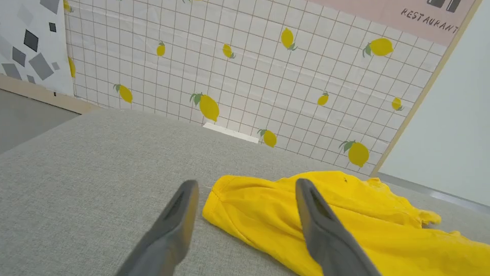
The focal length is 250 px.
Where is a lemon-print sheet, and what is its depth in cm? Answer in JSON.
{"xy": [275, 67], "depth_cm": 81.2}
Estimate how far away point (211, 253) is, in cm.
22.1
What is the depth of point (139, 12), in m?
0.80
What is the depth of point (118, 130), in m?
0.37
